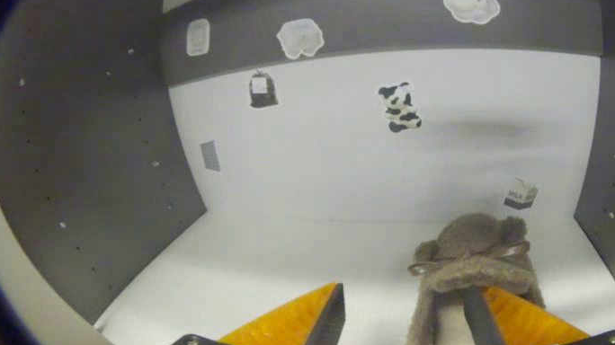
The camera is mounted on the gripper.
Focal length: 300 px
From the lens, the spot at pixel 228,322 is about 22.2 centimetres away.
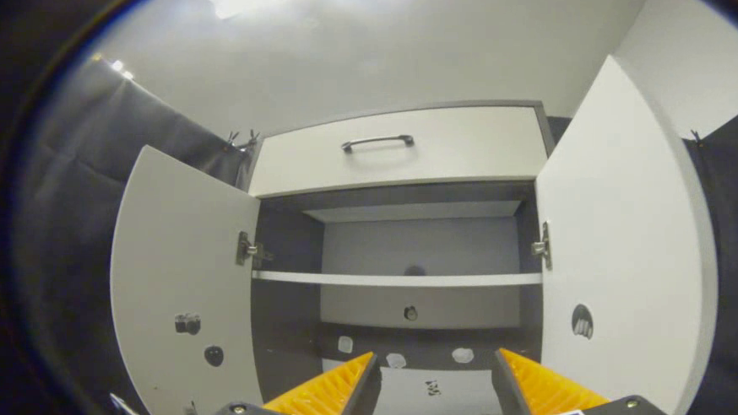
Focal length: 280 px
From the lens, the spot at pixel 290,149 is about 50.8 centimetres away.
